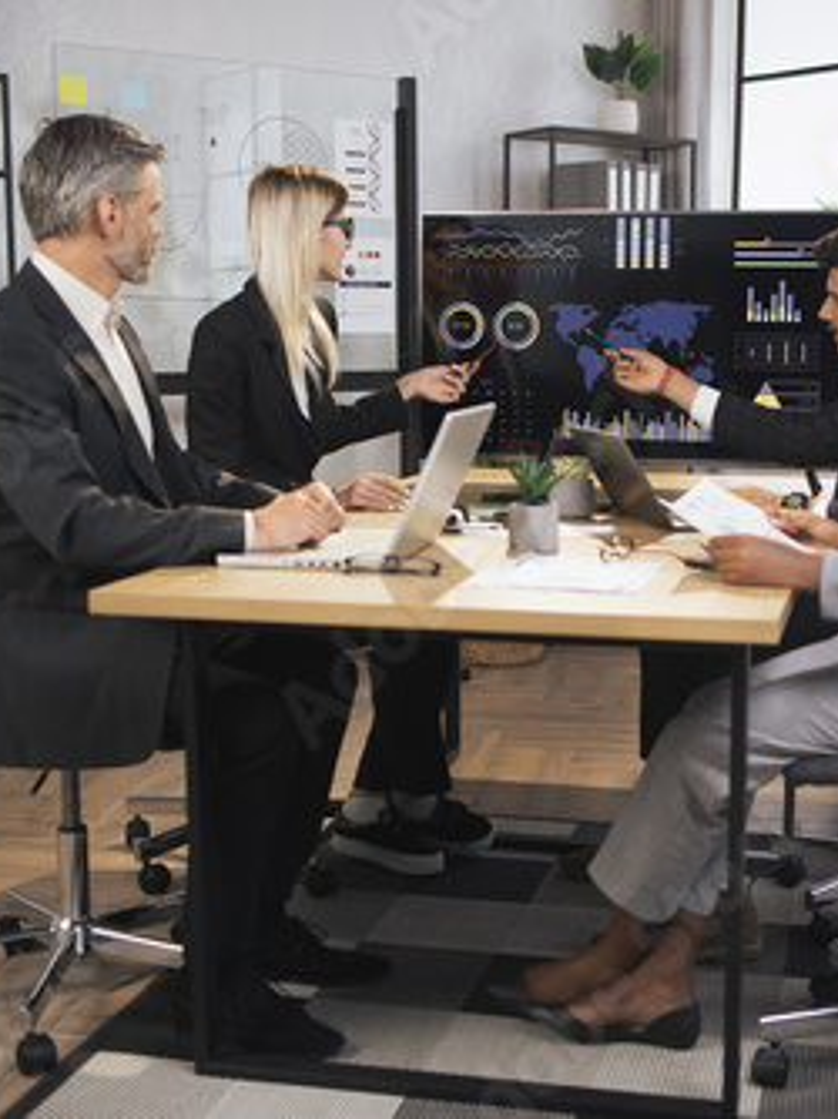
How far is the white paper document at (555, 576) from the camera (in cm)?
240.4
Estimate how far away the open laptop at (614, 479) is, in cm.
308.8
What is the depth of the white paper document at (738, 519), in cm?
247.3
